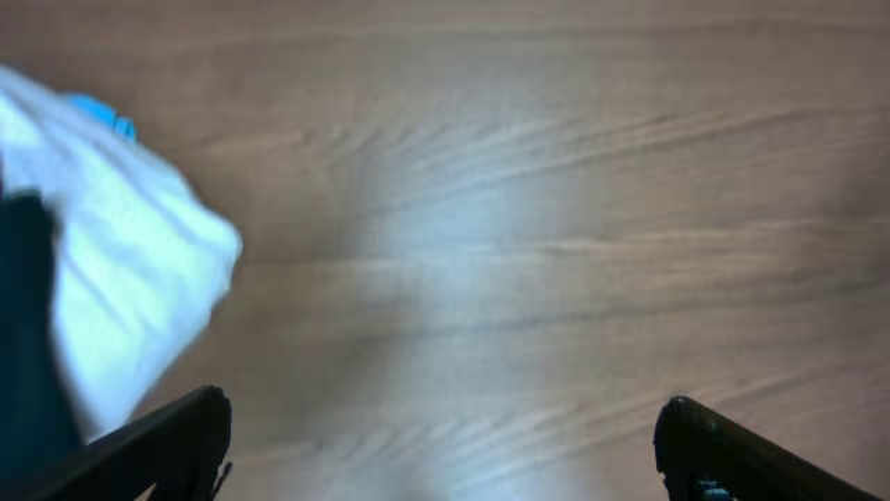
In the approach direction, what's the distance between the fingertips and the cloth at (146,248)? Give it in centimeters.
21 cm.

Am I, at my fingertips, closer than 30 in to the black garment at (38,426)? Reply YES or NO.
YES.

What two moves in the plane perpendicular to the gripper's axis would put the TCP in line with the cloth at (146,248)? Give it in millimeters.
Left by 210 mm; down by 64 mm.

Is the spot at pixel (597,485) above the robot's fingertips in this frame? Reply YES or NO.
NO.

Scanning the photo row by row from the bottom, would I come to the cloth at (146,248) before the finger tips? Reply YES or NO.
NO.

